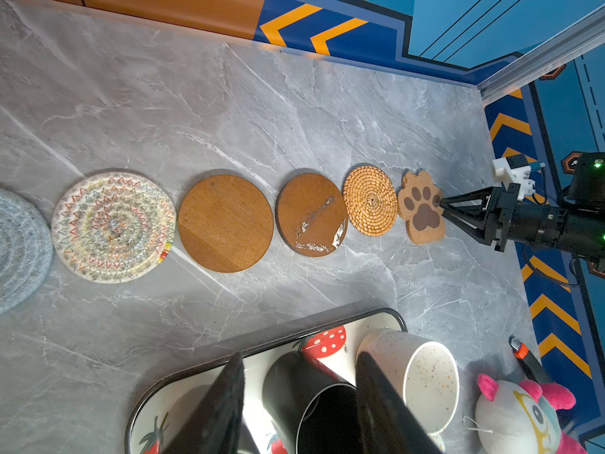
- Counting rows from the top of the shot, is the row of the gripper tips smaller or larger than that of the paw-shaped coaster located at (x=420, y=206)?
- The row number is larger for the gripper tips.
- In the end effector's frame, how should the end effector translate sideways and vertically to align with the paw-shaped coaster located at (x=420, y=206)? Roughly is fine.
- You'd move 21 centimetres to the right and 9 centimetres down.
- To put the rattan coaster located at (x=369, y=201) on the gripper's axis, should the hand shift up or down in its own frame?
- In the gripper frame, the vertical direction toward the rattan coaster located at (x=369, y=201) is down.
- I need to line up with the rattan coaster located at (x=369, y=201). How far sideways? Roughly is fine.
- 11 centimetres to the right, more or less.
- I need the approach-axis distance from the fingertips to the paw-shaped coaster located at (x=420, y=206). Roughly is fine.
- That'd be 35 centimetres.
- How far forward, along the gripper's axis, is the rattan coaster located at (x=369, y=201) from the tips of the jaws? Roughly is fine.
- 31 centimetres.
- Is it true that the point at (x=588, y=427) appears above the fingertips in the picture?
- No.
